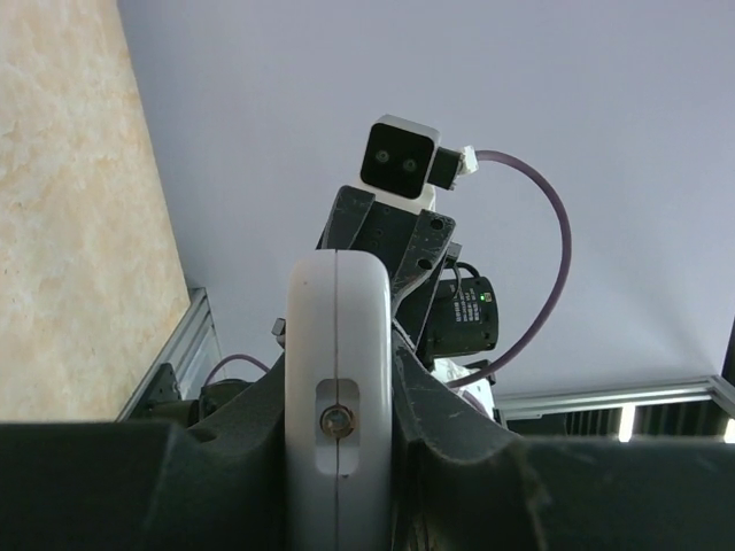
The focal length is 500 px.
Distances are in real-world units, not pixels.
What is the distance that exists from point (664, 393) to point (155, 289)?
92.4 cm

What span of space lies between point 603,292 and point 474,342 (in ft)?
2.05

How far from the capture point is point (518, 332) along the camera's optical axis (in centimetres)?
90.8

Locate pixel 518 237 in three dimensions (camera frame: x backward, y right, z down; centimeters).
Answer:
(-83.5, 25.1, -6.4)

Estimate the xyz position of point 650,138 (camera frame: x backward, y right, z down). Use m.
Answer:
(-0.781, 0.440, -0.214)

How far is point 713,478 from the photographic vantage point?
0.03 meters

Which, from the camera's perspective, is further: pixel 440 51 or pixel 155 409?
pixel 440 51

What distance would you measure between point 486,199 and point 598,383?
443mm

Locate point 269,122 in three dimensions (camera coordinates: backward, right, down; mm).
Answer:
(-748, -150, -233)

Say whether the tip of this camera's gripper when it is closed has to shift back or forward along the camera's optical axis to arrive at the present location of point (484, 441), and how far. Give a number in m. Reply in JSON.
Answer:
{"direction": "back", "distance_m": 0.070}

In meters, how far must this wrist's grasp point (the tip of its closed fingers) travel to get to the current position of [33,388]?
0.38

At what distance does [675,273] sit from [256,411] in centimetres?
96.3

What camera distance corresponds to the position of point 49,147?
0.45m

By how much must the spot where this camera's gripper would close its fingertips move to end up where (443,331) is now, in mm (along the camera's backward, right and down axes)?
(-201, 58, 20)

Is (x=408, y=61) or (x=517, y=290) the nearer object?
(x=408, y=61)

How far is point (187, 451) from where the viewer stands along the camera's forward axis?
1.59 inches

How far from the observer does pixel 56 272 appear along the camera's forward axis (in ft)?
1.47

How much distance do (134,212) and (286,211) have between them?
0.815ft

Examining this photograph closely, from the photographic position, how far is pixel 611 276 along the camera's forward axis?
2.858ft

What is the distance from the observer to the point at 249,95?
28.83 inches

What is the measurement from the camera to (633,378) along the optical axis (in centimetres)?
95.6

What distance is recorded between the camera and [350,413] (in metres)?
0.07

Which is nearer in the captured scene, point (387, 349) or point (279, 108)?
point (387, 349)

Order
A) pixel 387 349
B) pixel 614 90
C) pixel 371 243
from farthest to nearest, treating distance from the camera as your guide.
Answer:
pixel 614 90
pixel 371 243
pixel 387 349

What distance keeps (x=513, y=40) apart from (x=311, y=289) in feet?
2.49

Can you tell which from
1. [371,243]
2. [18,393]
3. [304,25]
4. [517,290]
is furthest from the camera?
[517,290]

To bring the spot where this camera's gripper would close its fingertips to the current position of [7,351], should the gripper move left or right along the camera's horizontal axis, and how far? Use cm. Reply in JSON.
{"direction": "left", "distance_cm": 27.6}
